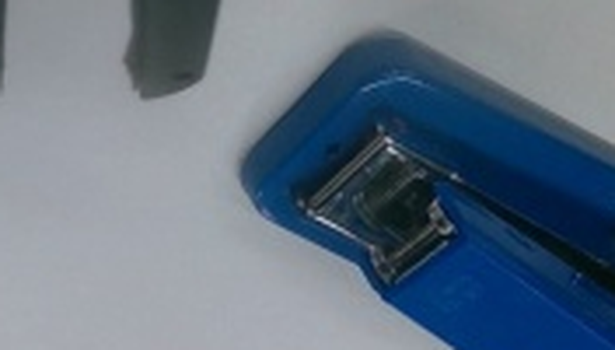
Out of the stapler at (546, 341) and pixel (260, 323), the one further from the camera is pixel (260, 323).
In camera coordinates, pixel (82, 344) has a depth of 21.0cm.
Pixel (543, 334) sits 16.6cm from the camera.
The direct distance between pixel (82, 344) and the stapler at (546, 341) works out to 11.7cm.
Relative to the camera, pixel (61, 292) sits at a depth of 19.3cm.
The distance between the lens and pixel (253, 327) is 22.0cm.
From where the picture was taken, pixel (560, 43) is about 17.2cm away.
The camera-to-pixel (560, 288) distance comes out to 16.6cm.
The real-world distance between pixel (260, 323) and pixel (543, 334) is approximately 8.0cm.
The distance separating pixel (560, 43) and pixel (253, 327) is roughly 10.9cm.
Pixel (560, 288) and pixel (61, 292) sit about 11.5cm from each other.
